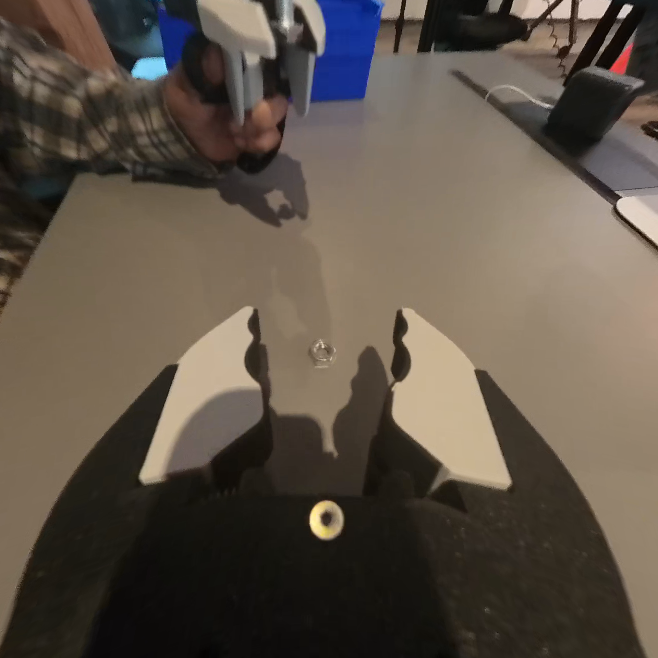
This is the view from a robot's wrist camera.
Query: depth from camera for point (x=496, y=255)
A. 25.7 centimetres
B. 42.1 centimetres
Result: A. 25.7 centimetres
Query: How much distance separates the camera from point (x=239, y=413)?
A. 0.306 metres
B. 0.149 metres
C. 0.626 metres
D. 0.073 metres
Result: D. 0.073 metres
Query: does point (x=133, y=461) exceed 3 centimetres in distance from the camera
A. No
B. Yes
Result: B. Yes
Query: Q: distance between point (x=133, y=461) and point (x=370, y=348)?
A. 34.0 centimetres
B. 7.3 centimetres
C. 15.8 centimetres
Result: C. 15.8 centimetres
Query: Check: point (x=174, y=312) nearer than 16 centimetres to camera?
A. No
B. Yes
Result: A. No
